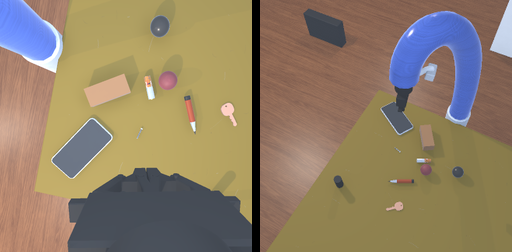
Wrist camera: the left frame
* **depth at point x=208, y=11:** 37.5 cm
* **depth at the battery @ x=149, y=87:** 38.1 cm
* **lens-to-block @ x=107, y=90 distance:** 36.3 cm
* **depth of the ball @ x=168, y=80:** 35.5 cm
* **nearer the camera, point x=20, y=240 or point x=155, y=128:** point x=155, y=128
